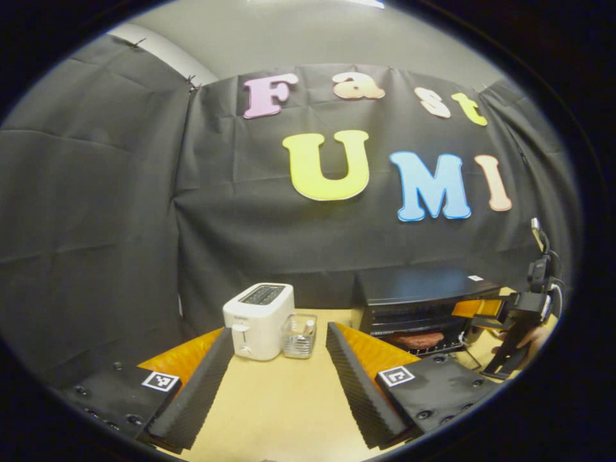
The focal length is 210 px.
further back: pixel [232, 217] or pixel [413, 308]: pixel [232, 217]
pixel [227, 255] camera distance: 31.1 inches
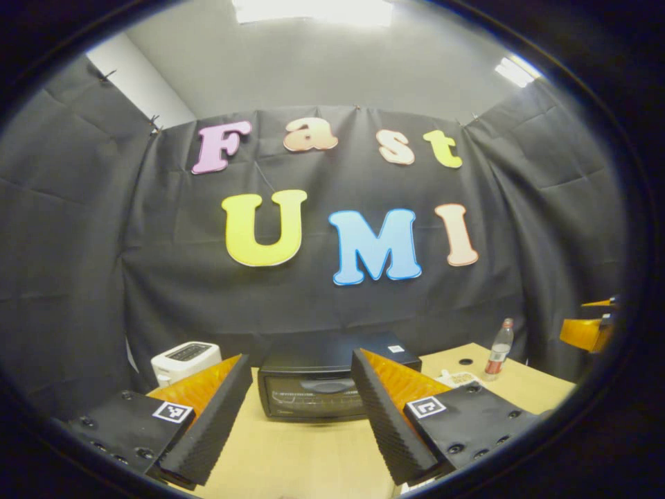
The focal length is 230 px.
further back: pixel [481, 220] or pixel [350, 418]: pixel [481, 220]
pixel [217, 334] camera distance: 28.9 inches
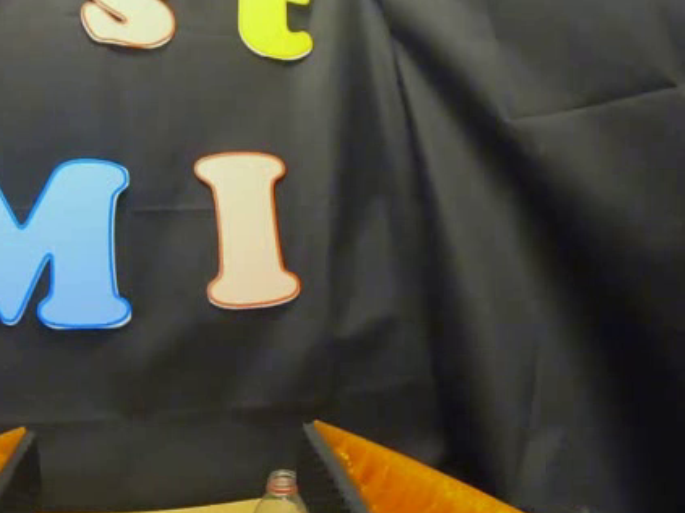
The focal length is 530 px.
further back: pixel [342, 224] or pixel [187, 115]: pixel [342, 224]
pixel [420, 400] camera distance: 36.5 inches
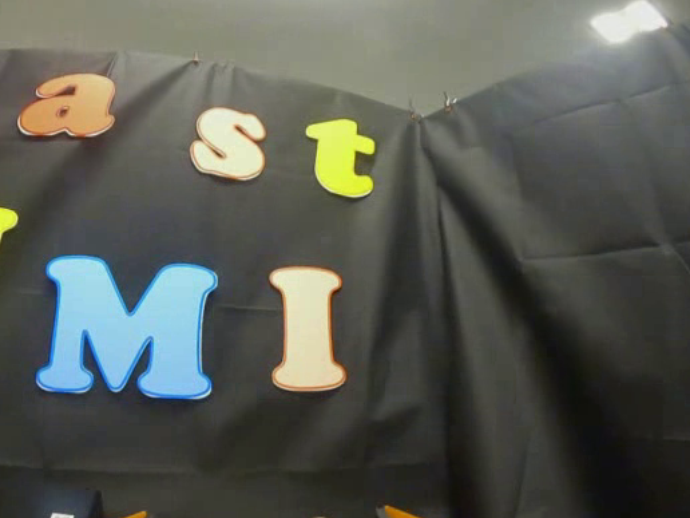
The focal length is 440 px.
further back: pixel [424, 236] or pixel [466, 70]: pixel [466, 70]
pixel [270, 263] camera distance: 34.0 inches
